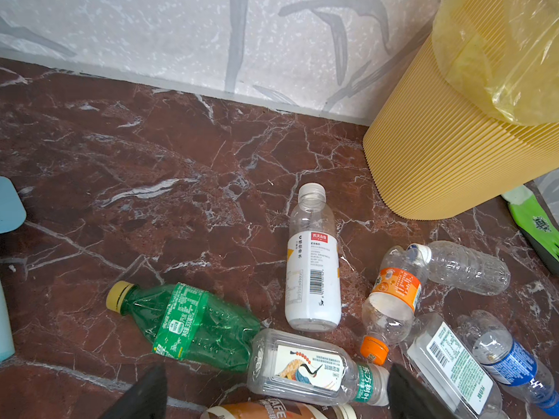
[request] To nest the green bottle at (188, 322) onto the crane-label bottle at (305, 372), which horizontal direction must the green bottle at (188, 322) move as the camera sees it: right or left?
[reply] right
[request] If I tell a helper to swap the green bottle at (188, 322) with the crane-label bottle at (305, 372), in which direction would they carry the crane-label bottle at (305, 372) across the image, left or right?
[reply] left
